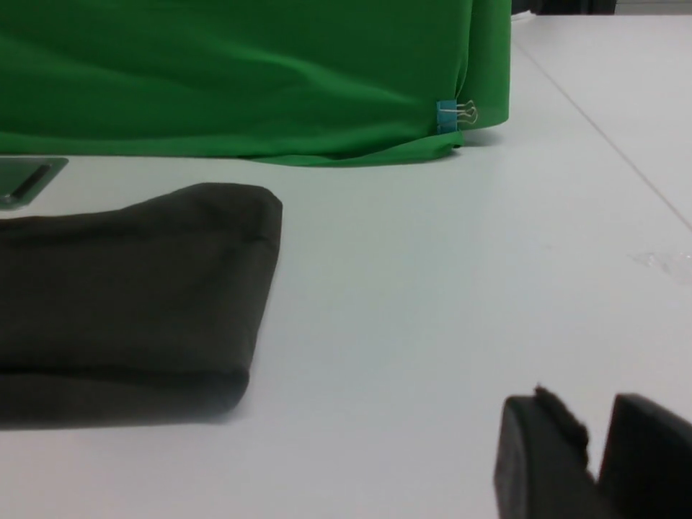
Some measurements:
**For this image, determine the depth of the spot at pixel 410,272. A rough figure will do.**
Around 47 centimetres.

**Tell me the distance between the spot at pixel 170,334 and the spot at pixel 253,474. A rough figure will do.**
Around 11 centimetres.

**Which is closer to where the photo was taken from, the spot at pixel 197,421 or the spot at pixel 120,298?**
The spot at pixel 197,421.

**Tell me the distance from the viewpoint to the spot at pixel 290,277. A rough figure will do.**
Around 47 centimetres.

